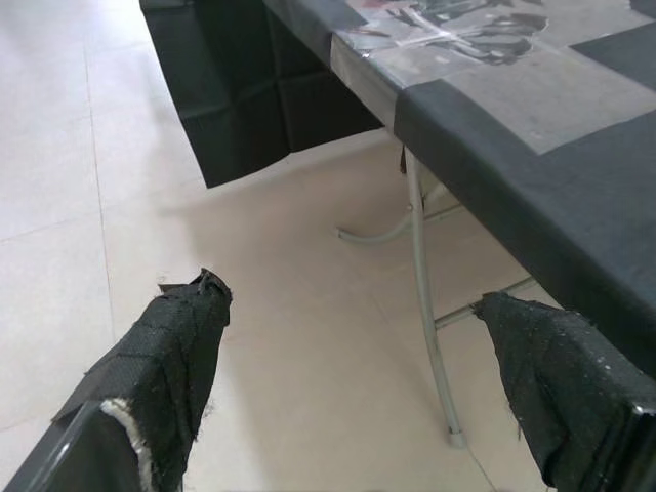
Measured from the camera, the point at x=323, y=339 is 0.863 m away.
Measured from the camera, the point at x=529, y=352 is 0.083 m away.
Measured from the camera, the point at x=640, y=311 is 0.110 m away.
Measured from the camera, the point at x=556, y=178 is 0.148 m away.
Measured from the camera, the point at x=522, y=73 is 0.192 m away.
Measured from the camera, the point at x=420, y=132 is 0.195 m away.
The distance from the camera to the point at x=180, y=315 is 0.079 m.
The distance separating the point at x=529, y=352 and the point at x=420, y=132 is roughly 0.135 m.
